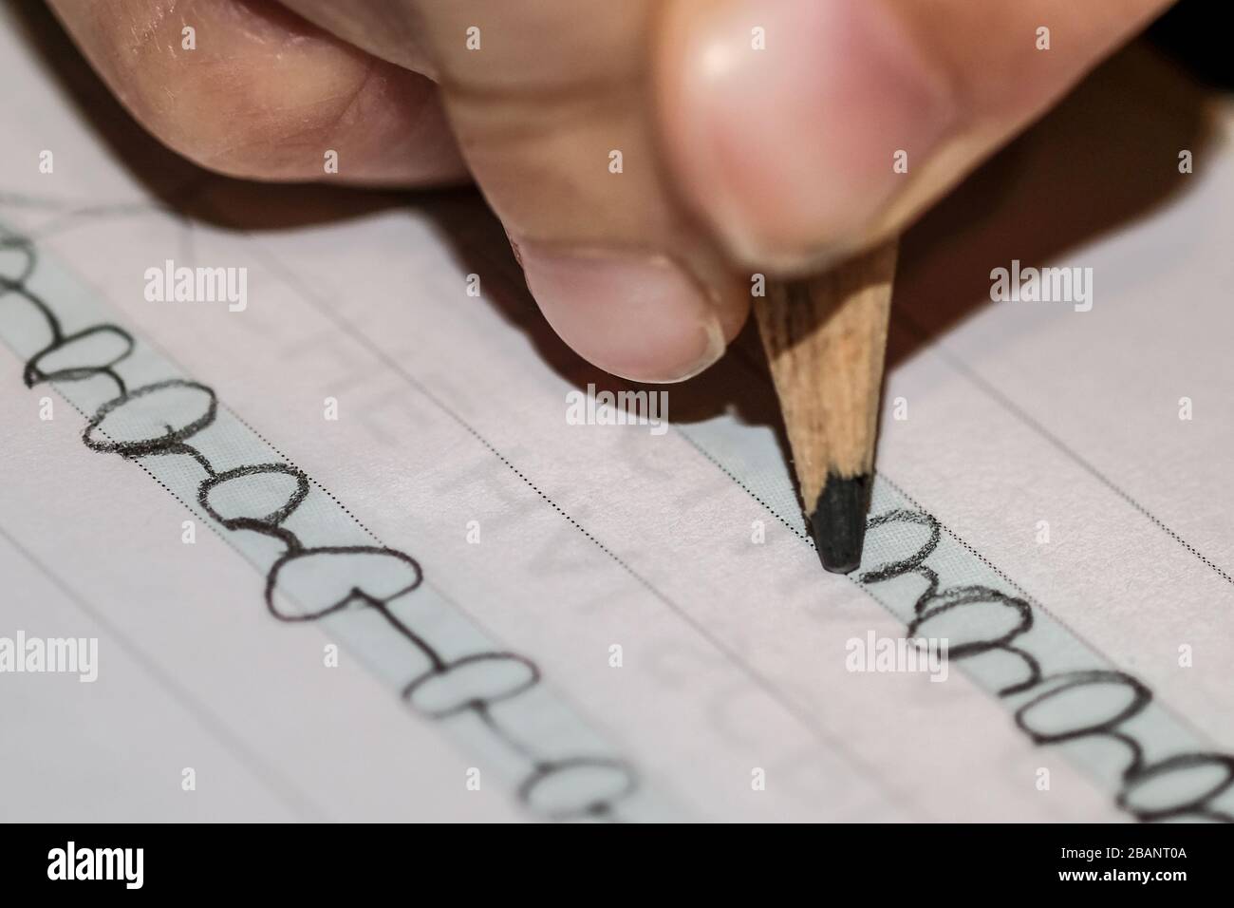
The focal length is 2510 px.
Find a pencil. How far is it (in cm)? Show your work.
Location: (831, 391)
Edge pixels: (833, 271), (835, 572)
Size in pixels = sqrt((835 - 833)**2 + (572 - 271)**2) = 301 px
Actual size ~ 1.5 cm
Distance from the camera = focal length * actual size / size in pixels = 2510 * 1.5 / 301 = 12.5 cm
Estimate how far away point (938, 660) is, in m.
0.124
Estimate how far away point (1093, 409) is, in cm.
13.8
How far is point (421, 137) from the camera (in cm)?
14.1
